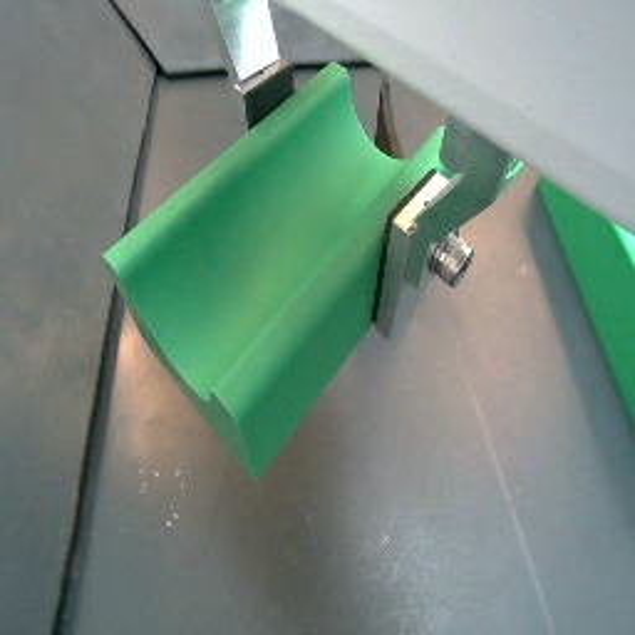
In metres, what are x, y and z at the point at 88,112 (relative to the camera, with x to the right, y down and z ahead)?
(-0.201, -0.138, 0.346)

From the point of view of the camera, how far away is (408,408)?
0.843 feet

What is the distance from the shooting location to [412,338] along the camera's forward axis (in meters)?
0.283

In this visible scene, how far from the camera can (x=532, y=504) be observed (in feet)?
0.745

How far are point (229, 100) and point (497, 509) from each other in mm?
396

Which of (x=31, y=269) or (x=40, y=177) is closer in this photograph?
(x=31, y=269)

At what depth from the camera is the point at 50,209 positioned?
0.917ft

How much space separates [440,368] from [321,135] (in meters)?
0.164

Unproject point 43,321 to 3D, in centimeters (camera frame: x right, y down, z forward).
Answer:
(-16.9, 0.2, 24.3)

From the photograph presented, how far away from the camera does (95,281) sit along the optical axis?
0.283m

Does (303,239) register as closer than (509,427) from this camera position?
Yes

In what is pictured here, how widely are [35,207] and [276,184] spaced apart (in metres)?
0.219

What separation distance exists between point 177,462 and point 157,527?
3.0 centimetres

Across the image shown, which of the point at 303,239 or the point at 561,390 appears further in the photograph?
the point at 561,390

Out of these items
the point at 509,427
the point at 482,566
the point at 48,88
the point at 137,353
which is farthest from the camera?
the point at 48,88

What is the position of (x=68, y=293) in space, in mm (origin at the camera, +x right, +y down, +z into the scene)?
(-166, -12, 263)

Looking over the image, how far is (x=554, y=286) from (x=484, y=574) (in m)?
0.186

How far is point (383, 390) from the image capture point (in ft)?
0.863

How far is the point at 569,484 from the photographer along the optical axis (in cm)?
23.2

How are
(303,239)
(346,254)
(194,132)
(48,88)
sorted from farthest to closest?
(194,132) > (48,88) > (303,239) > (346,254)

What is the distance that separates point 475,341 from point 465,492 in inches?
3.47

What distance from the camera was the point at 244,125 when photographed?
156 millimetres

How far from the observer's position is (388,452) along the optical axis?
0.242 metres
